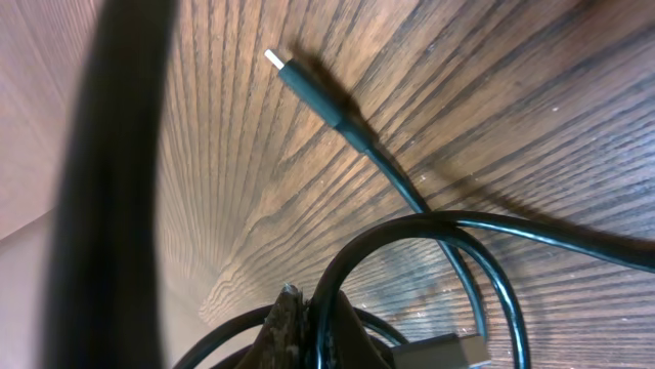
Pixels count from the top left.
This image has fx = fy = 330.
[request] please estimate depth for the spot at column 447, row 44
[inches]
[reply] The spot at column 447, row 44 sits about 3.0 inches away.
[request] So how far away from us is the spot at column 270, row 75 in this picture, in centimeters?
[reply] 11.7 centimeters or so.
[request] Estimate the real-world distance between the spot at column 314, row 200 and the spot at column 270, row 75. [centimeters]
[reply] That's roughly 5.9 centimeters.
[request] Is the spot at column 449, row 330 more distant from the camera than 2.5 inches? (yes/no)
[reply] Yes.
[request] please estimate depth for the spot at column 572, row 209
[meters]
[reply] Roughly 0.083 meters from the viewpoint.
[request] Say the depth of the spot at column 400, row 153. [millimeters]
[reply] Around 105 millimeters.
